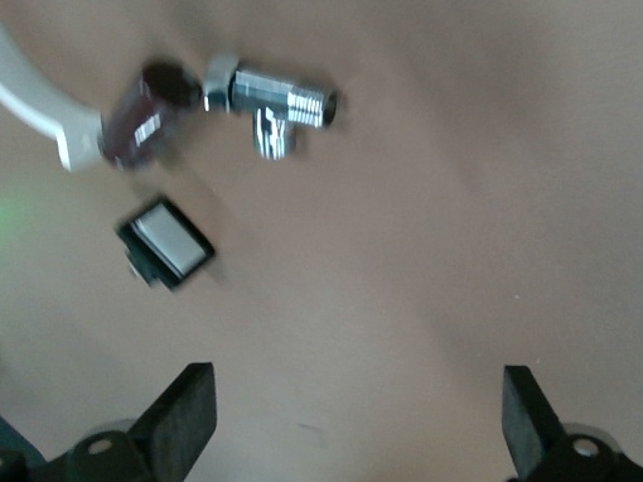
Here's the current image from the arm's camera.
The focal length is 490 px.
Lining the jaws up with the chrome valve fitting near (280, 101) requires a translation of four centimetres to the left and ten centimetres up.
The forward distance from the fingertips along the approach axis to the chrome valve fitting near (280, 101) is five centimetres.
